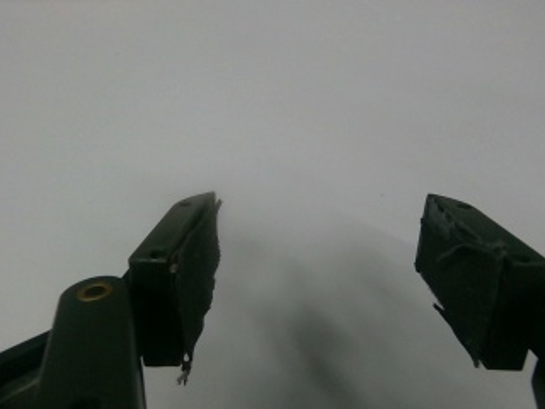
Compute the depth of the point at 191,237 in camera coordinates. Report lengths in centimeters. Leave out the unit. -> 8.1
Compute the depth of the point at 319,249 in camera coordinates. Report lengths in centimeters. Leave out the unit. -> 14.8
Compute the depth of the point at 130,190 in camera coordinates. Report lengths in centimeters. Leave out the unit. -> 16.4
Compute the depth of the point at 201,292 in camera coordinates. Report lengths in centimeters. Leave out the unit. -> 8.5
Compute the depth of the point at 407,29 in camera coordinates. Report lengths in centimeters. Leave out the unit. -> 24.3
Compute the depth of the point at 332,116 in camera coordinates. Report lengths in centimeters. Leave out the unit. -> 19.3
